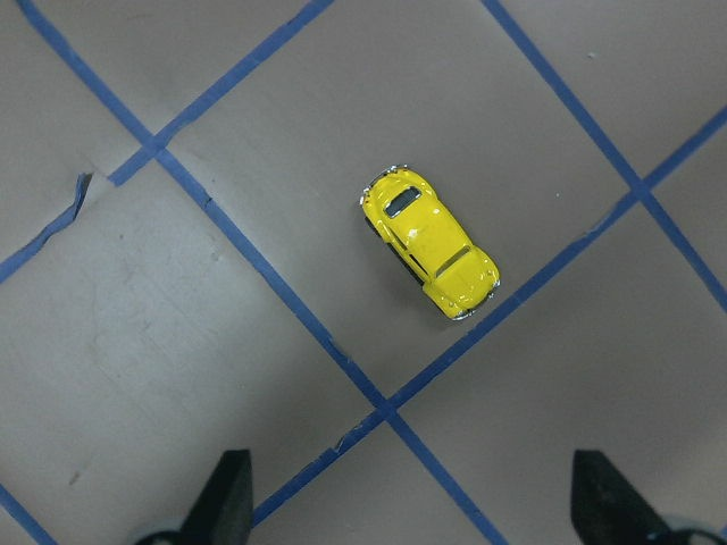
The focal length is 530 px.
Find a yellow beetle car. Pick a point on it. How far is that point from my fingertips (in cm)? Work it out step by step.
Where the fingertips would meet: at (407, 462), depth: about 16.0 cm
Yellow beetle car: at (456, 273), depth: about 34.5 cm
Ahead = object depth - fingertip depth = 34.5 - 16.0 = 18.5 cm
Right of the fingertips: about 4.6 cm
Down from the fingertips: about -5.7 cm
Straight-line distance = sqrt(ahead^2 + right^2 + down^2) = sqrt(18.5^2 + 4.6^2 + (-5.7)^2) = 19.9 cm
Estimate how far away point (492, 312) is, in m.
0.375
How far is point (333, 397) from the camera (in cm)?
37.2
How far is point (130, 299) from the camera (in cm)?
35.9
